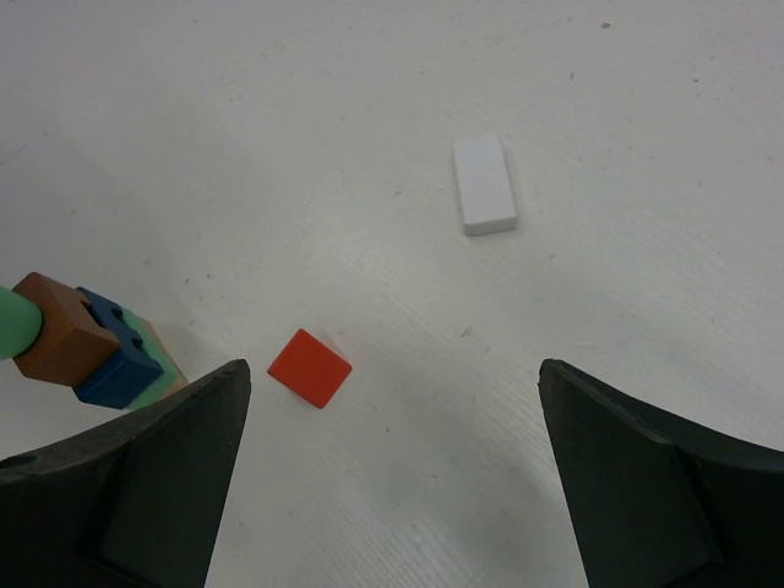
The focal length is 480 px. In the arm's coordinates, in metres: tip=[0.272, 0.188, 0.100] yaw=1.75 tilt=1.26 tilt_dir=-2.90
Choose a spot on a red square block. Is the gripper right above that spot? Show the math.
Red square block: at (309, 368)
Going straight down, the gripper lands at: (439, 413)
Gap right in the picture ~ -0.068 m
Gap up in the picture ~ 0.023 m
Picture right, in the arm's axes = (cos(yaw), sin(yaw)) = (cos(1.75), sin(1.75)) = (-0.178, 0.984)
Picture up, in the arm's axes = (-sin(yaw), cos(yaw)) = (-0.984, -0.178)
Move = gap right * picture right + gap up * picture up = -0.068 * (-0.178, 0.984) + 0.023 * (-0.984, -0.178) = (-0.011, -0.071) m
New position = tip + move = (0.272, 0.188) + (-0.011, -0.071) = (0.261, 0.117) m
Distance to move = sqrt((-0.011)**2 + (-0.071)**2) = 0.072 m
Lined up (within 0.02 m)? 0.072 >= 0.02, so no
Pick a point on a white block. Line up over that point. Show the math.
White block: at (483, 178)
Going straight down, the gripper lands at: (439, 413)
Gap right in the picture ~ 0.031 m
Gap up in the picture ~ 0.135 m
Picture right, in the arm's axes = (cos(yaw), sin(yaw)) = (cos(1.75), sin(1.75)) = (-0.178, 0.984)
Picture up, in the arm's axes = (-sin(yaw), cos(yaw)) = (-0.984, -0.178)
Move = gap right * picture right + gap up * picture up = 0.031 * (-0.178, 0.984) + 0.135 * (-0.984, -0.178) = (-0.138, 0.006) m
New position = tip + move = (0.272, 0.188) + (-0.138, 0.006) = (0.134, 0.194) m
Distance to move = sqrt((-0.138)**2 + 0.006**2) = 0.138 m
Lined up before moving (within 0.02 m)? 0.138 >= 0.02, so no
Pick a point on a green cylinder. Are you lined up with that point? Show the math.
Green cylinder: at (20, 315)
Going straight down, the gripper lands at: (439, 413)
Gap right in the picture ~ -0.163 m
Gap up in the picture ~ 0.030 m
Picture right, in the arm's axes = (cos(yaw), sin(yaw)) = (cos(1.75), sin(1.75)) = (-0.178, 0.984)
Picture up, in the arm's axes = (-sin(yaw), cos(yaw)) = (-0.984, -0.178)
Move = gap right * picture right + gap up * picture up = -0.163 * (-0.178, 0.984) + 0.030 * (-0.984, -0.178) = (-0.001, -0.166) m
New position = tip + move = (0.272, 0.188) + (-0.001, -0.166) = (0.271, 0.022) m
Distance to move = sqrt((-0.001)**2 + (-0.166)**2) = 0.166 m
Lined up (within 0.02 m)? 0.166 >= 0.02, so no
